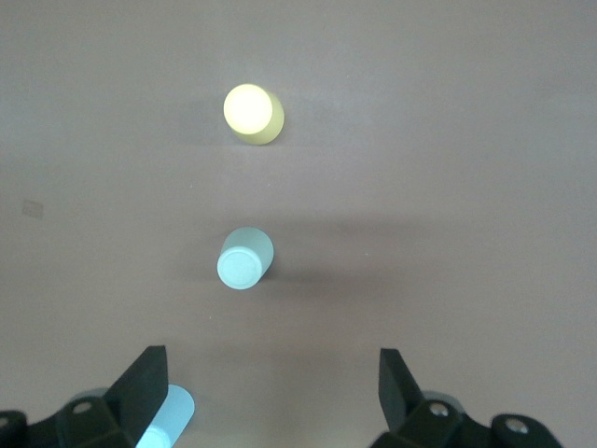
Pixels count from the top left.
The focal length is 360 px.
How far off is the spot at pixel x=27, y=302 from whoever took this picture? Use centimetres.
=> 55
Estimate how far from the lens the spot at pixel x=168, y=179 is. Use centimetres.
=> 51
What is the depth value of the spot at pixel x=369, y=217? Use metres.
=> 0.52
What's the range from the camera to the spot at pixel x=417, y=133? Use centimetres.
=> 50
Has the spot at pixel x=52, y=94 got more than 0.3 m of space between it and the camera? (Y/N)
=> Y.
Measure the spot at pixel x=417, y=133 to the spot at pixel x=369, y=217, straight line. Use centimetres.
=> 13
